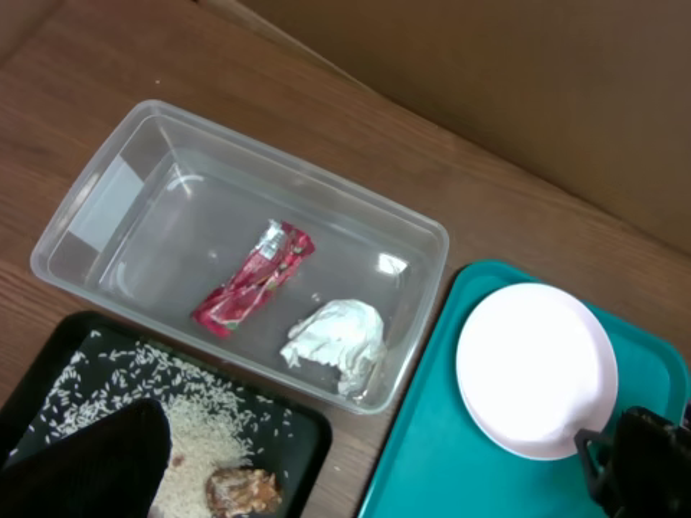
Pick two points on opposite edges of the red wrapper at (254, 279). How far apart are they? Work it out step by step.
True size ≈ 13.0 cm
Edge pixels: (211, 330), (297, 229)
Apparent size = √((297 - 211)² + (330 - 229)²) = 133 px
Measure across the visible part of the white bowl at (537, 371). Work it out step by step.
True size ≈ 18.3 cm
Edge pixels: (480, 426), (592, 314)
Apparent size = √((592 - 480)² + (426 - 314)²) = 158 px
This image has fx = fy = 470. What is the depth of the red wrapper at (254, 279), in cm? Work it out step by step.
Depth = focal length × true size / apparent size = 470 × 13.0 / 133 = 45.9 cm
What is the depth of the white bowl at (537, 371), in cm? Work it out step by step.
Depth = focal length × true size / apparent size = 470 × 18.3 / 158 = 54.4 cm
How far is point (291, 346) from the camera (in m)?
0.450
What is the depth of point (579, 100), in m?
0.470
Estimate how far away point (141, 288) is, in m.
0.474
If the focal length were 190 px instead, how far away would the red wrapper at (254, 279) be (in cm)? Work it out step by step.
Depth = focal length × true size / apparent size = 190 × 13.0 / 133 = 18.6 cm
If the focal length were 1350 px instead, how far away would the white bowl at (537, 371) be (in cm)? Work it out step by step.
Depth = focal length × true size / apparent size = 1350 × 18.3 / 158 = 156.4 cm
